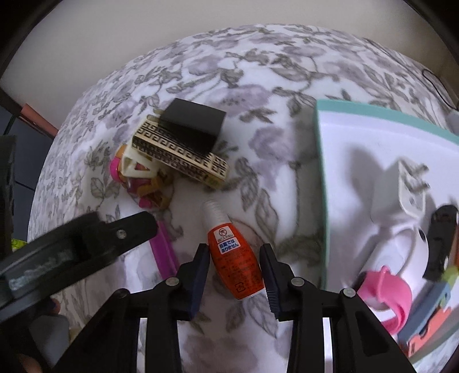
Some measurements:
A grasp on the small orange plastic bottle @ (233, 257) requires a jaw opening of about 2.5 cm.
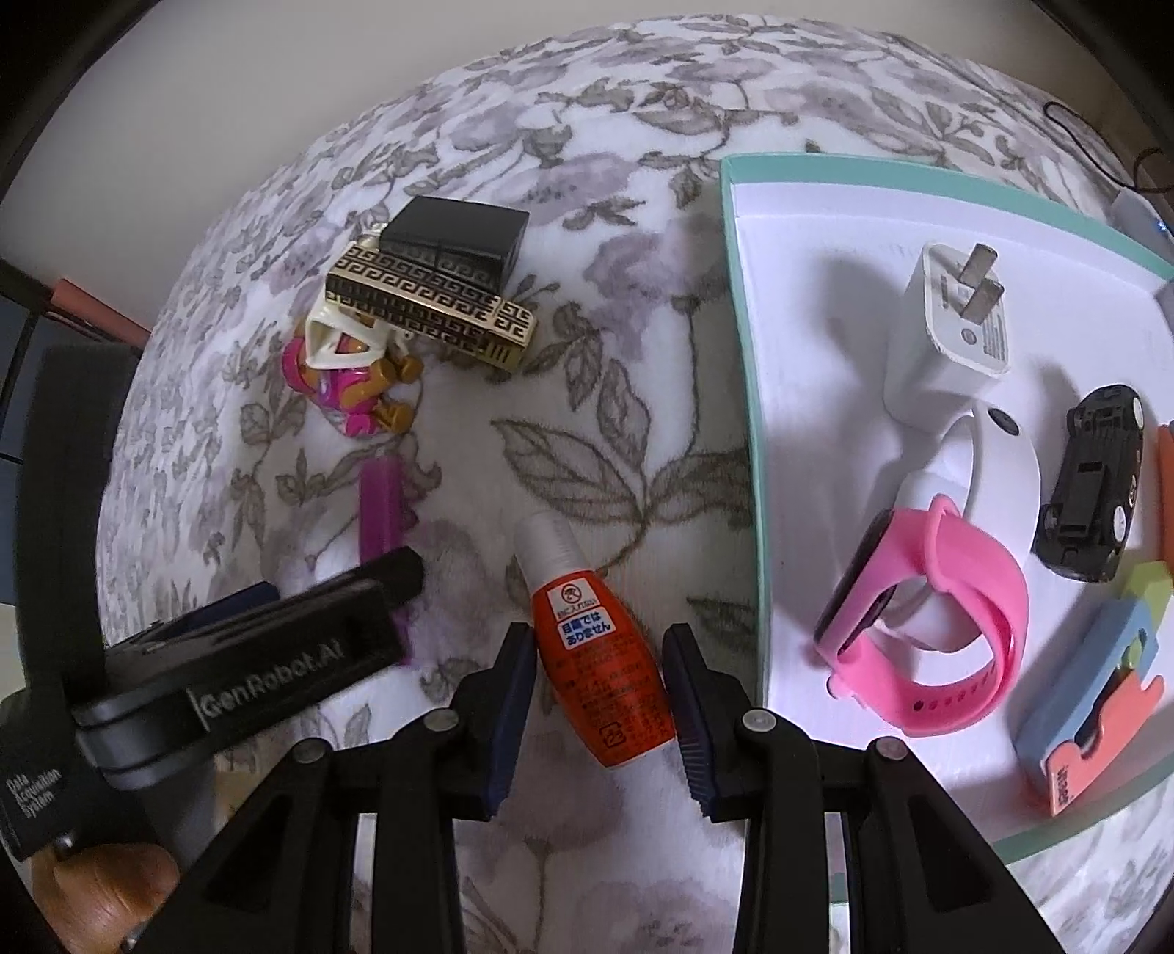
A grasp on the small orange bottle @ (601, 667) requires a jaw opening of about 2.5 cm.
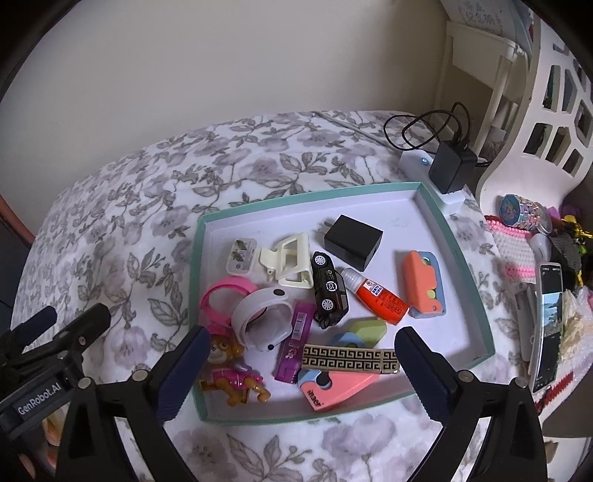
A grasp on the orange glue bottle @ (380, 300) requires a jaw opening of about 2.3 cm.
